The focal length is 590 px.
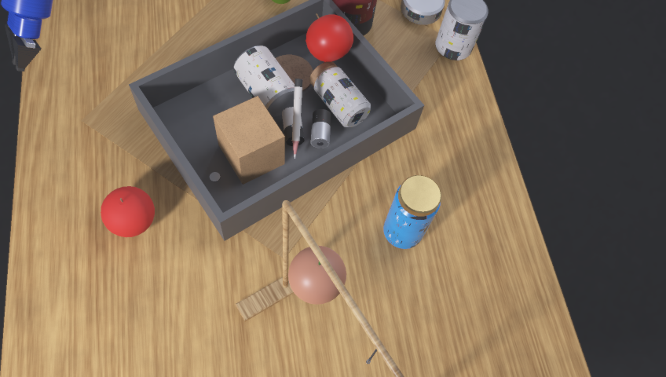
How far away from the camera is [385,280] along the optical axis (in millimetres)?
952

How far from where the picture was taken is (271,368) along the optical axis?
87.8cm

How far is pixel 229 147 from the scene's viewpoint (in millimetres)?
949

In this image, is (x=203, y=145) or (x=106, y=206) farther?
(x=203, y=145)

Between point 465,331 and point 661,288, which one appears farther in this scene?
point 661,288

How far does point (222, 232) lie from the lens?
92.9 cm

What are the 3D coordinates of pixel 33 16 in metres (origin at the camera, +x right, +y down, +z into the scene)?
(-0.381, -0.218, 0.754)

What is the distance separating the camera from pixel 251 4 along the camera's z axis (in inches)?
46.74

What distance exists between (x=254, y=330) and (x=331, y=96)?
41.7 centimetres

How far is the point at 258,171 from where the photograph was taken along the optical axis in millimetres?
996

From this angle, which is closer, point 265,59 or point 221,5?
point 265,59

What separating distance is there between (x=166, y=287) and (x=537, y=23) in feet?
5.61

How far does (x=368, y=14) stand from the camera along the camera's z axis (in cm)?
112.3

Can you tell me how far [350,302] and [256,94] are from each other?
524 millimetres

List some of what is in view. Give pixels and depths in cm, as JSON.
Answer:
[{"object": "marker", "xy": [297, 114], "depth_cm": 99.7}, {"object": "jar", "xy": [340, 94], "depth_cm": 103.0}, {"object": "can", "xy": [265, 79], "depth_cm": 101.4}, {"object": "battery", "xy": [320, 128], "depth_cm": 102.7}]

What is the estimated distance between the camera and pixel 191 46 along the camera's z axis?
1129mm

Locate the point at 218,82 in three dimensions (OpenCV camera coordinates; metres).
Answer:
(-0.211, -0.196, 1.094)

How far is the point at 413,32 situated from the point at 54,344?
0.85 metres
